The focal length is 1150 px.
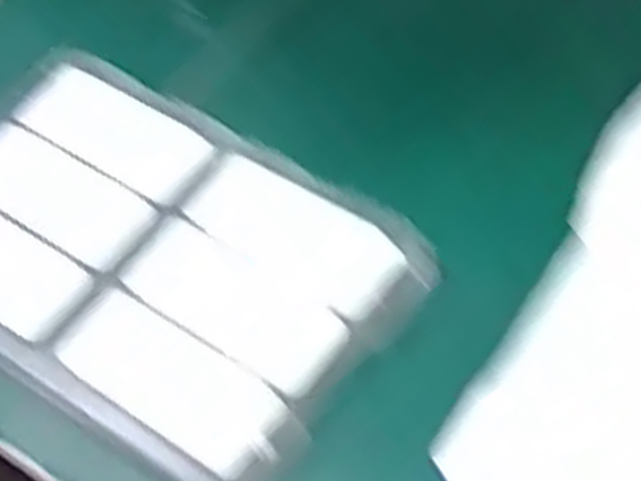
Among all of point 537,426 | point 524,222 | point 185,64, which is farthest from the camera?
point 185,64

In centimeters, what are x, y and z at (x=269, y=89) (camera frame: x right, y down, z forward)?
(-2.4, -7.2, 54.6)

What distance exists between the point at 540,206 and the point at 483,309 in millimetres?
57

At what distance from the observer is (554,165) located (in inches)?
19.37

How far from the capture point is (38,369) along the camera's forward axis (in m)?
0.458

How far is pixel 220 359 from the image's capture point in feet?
1.457

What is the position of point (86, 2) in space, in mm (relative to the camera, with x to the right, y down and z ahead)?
(-118, -120, 578)

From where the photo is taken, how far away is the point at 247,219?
1.580 ft

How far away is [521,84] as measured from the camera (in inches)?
20.68

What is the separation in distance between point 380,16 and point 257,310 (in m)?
0.186

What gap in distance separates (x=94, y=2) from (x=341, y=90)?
0.138 metres

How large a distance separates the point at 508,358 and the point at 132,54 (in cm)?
24.4

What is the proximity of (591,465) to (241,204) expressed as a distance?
17.8 centimetres

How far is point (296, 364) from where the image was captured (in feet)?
1.446

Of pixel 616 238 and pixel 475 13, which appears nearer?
pixel 616 238

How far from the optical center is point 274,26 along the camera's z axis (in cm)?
56.8

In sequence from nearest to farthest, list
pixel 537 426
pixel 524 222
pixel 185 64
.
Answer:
pixel 537 426, pixel 524 222, pixel 185 64

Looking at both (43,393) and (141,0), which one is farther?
(141,0)

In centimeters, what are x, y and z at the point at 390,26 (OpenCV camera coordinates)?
(3.4, -10.5, 56.0)

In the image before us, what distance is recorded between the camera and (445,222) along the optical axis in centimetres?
48.4

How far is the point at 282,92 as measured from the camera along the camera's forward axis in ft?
1.789

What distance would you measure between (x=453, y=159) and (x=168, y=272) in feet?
0.443

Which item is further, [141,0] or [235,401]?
[141,0]
